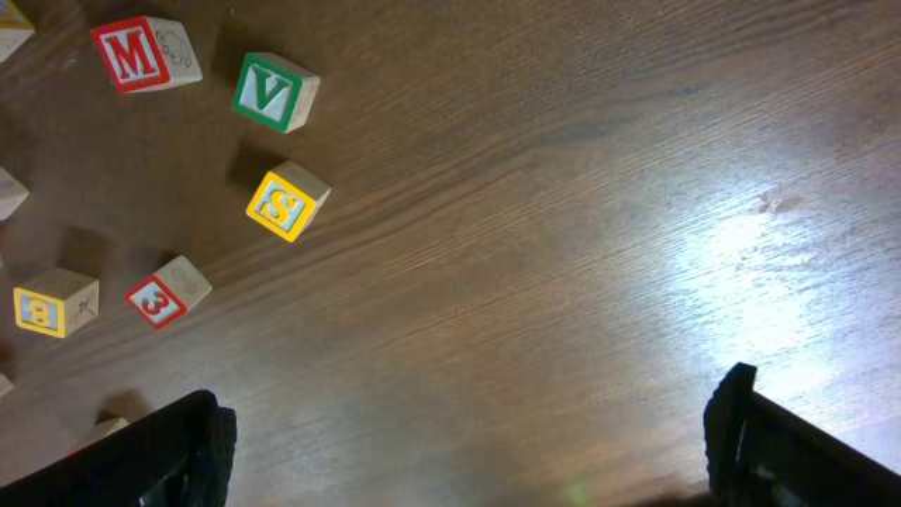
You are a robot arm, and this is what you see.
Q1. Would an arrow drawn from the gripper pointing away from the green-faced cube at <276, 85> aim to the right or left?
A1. right

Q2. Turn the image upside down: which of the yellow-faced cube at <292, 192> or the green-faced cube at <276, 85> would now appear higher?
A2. the yellow-faced cube

